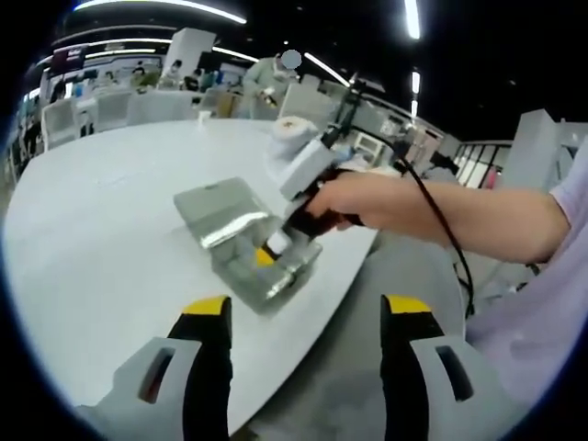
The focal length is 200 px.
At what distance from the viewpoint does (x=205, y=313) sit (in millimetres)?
81

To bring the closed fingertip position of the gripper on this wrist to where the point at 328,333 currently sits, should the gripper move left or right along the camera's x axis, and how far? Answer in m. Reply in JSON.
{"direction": "right", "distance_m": 0.044}

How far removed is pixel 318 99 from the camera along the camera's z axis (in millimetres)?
1387

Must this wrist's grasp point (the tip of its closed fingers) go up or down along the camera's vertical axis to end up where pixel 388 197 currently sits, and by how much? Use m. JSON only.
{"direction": "up", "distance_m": 0.067}

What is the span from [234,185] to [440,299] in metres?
0.424

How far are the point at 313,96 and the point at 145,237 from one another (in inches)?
57.27

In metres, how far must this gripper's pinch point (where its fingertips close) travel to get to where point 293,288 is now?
0.203

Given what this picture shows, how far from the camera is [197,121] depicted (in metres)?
1.002

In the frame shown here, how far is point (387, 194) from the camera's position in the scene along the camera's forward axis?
0.578 ft

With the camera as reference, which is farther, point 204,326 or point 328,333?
point 328,333

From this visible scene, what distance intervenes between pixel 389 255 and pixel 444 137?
5918 millimetres

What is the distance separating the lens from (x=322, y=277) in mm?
355

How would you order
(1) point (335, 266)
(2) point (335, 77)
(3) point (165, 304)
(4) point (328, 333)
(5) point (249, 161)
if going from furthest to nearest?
(2) point (335, 77) → (5) point (249, 161) → (1) point (335, 266) → (4) point (328, 333) → (3) point (165, 304)

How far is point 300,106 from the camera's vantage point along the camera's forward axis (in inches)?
49.63

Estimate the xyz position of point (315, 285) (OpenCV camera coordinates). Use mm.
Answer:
(24, 126, 333)

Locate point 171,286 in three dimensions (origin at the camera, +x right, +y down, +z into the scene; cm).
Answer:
(-19.4, 10.7, 22.9)

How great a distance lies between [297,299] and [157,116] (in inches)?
47.62

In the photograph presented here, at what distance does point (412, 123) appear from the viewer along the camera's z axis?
14.404 ft

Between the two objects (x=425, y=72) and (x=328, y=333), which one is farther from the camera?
(x=425, y=72)

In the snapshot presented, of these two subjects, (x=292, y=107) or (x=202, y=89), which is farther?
(x=202, y=89)

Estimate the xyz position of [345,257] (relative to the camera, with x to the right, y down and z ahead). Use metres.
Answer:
(0.099, 0.097, 0.424)

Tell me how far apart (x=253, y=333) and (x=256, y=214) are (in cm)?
22.5

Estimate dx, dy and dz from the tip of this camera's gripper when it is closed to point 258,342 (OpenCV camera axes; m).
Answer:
(-0.055, 0.120, 0.092)

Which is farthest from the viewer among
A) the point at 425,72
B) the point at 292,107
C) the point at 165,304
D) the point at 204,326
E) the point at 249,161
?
the point at 425,72

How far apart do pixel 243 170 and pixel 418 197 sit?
55.8 centimetres

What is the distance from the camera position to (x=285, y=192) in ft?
0.758

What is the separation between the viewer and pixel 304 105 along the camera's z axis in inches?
50.82
